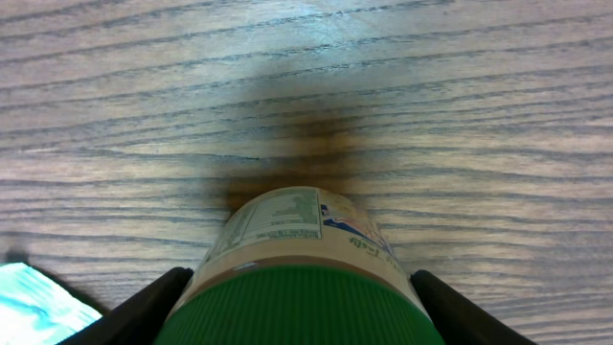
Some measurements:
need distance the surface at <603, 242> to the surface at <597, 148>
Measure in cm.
4.0 cm
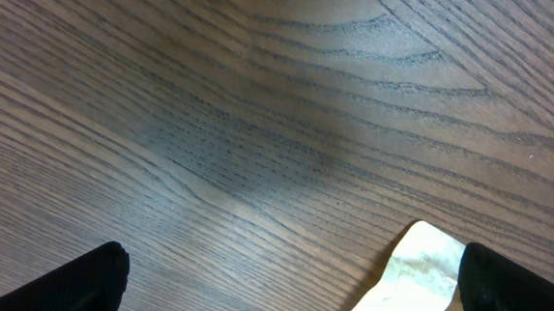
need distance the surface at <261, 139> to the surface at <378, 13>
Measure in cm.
8.5 cm
